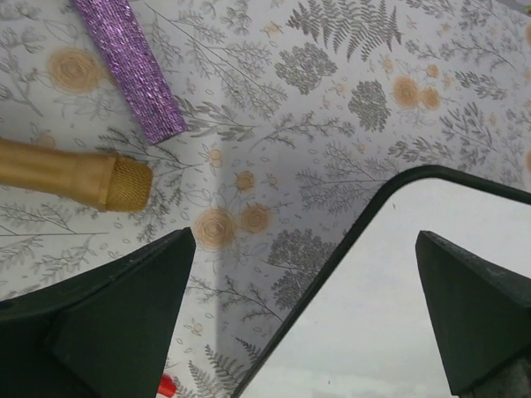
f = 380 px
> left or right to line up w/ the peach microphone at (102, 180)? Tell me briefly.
Left, I think.
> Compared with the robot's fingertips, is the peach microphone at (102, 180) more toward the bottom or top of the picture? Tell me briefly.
The peach microphone at (102, 180) is nearer the top of the picture than the robot's fingertips.
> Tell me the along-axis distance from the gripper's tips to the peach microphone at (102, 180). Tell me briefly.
Around 10.7 centimeters to go.
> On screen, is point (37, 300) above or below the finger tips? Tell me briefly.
Point (37, 300) appears below the finger tips in the shot.
